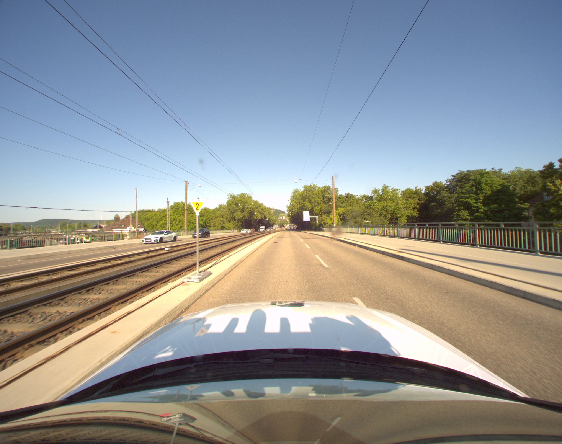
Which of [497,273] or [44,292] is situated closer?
[44,292]

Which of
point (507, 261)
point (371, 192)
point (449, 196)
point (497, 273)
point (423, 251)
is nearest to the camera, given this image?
point (497, 273)

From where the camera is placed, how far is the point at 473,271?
550 centimetres

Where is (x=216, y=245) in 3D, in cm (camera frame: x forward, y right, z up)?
(1413, -462, -168)

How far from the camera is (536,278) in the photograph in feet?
15.5

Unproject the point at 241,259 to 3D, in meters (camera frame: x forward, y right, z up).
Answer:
(8.51, -1.76, -1.55)

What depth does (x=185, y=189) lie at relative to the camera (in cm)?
4372

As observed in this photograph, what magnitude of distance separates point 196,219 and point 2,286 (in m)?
54.5

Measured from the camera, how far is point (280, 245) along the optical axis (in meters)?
15.2

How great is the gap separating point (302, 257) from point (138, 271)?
610cm

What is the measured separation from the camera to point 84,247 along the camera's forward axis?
16.9 meters

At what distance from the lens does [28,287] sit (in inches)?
202

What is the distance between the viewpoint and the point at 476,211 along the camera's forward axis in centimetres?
3335

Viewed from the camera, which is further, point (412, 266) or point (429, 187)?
point (429, 187)

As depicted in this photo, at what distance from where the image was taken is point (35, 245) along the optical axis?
1705 cm

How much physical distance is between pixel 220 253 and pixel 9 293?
20.7ft

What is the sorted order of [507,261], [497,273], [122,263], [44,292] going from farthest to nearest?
[122,263] → [507,261] → [497,273] → [44,292]

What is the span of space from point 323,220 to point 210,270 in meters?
51.2

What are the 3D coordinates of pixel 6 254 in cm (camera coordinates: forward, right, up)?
(1303, -1725, -208)

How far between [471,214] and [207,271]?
42538mm

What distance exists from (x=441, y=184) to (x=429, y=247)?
5522 cm

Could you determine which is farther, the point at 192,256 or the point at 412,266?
the point at 192,256

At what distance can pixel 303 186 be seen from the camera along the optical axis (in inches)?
2871
